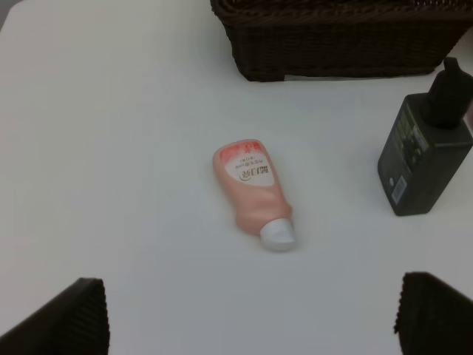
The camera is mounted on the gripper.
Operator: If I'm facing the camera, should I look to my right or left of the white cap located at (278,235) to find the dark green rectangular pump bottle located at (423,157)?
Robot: left
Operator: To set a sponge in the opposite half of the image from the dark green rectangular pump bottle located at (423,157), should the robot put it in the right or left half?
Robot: left
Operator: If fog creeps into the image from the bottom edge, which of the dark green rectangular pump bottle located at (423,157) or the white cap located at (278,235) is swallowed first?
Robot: the white cap
